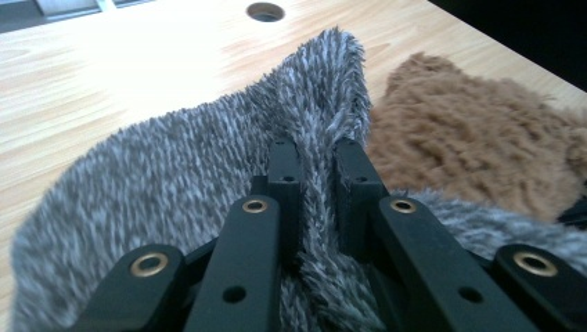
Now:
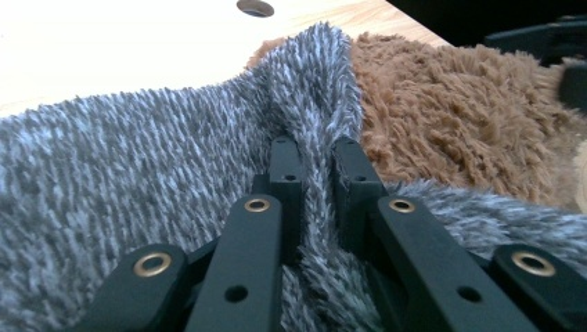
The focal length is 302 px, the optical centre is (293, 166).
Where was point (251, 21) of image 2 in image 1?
[261, 27]
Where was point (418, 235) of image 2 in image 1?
on the gripper
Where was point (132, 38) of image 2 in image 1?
[149, 58]
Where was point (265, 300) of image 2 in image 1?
on the gripper
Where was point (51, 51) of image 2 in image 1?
[80, 81]
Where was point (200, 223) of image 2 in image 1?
hidden
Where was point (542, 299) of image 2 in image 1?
on the gripper
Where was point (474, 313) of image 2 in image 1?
on the gripper
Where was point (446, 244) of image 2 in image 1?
on the gripper
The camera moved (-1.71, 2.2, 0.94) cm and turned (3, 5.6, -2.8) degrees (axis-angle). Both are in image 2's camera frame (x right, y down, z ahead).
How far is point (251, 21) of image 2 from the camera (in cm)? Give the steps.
Match in image 1: (261, 27)
Lens distortion: small
With the camera's turn undone = (261, 27) rotated by (-3, -5.6, 2.8) degrees = (238, 42)
Shift in y = 42 − 21 = 21 px
Pixels from centre = 42 − 166 = -124 px
Depth = (focal length × move down − pixels from centre × move ahead) / shift = (302 × 2.2 − (-124) × 0.94) / 21 = (664.4 − (-116.56)) / 21 = 780.96 / 21 = 37.2 cm
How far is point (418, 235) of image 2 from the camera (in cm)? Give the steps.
Match in image 1: it moves with the camera, so can't triangulate
Depth ≈ 6.6 cm
